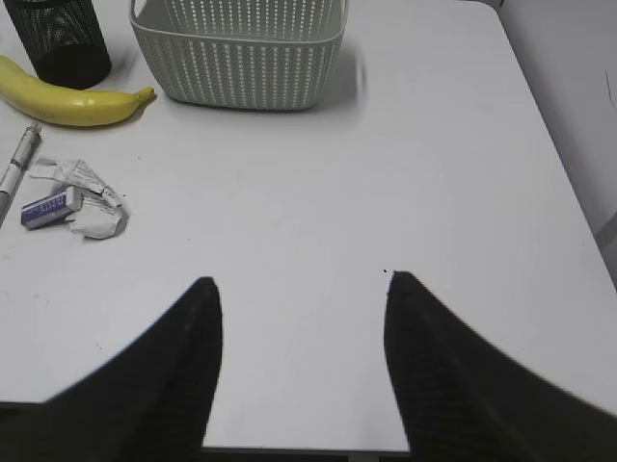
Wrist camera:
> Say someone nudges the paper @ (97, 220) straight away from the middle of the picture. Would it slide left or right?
Left.
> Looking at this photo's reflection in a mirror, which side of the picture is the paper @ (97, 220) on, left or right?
Right.
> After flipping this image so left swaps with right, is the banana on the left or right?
Right.
